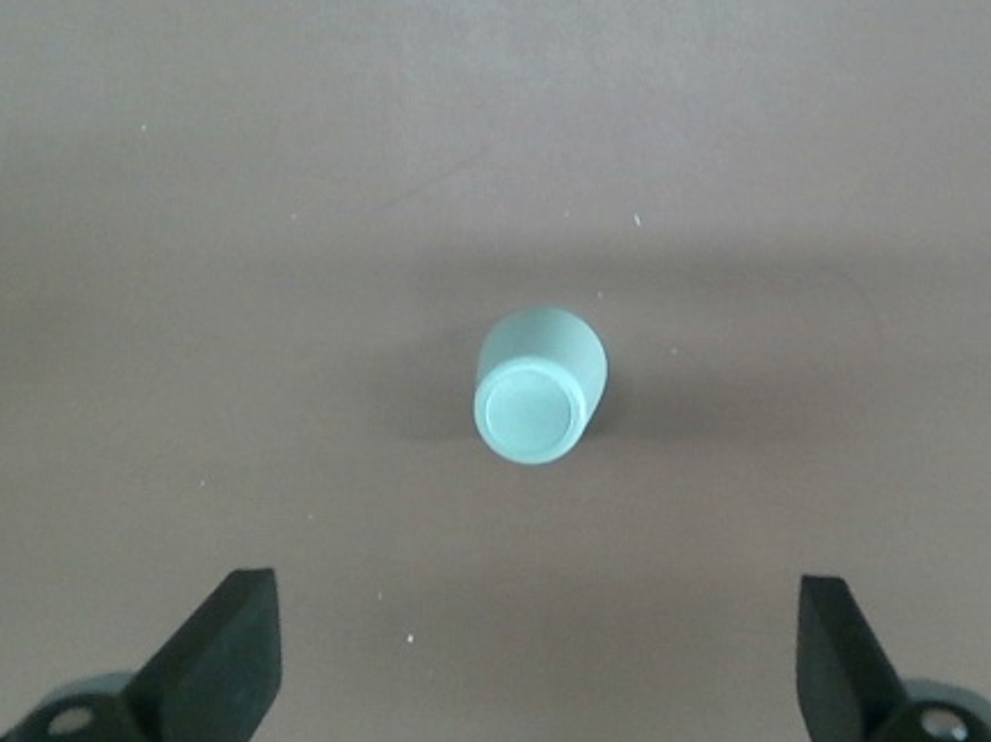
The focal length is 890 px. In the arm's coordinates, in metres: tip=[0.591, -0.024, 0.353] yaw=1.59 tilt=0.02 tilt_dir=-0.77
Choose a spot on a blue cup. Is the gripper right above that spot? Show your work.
Blue cup: at (542, 361)
Spot straight below the gripper: (591, 297)
Offset right in the picture ≈ -0.022 m
Offset up in the picture ≈ -0.019 m
Picture right, in the arm's axes = (cos(yaw), sin(yaw)) = (cos(1.59), sin(1.59)) = (-0.019, 1.000)
Picture up, in the arm's axes = (-sin(yaw), cos(yaw)) = (-1.000, -0.019)
Move = offset right × picture right + offset up × picture up = -0.022 × (-0.019, 1.000) + (-0.019) × (-1.000, -0.019) = (0.019, -0.022) m
New position = tip + move = (0.591, -0.024) + (0.019, -0.022) = (0.610, -0.046) m
Length of the move = √(0.019² + (-0.022)²) = 0.029 m
Lined up (within 0.02 m)? 0.029 ≥ 0.02, so no
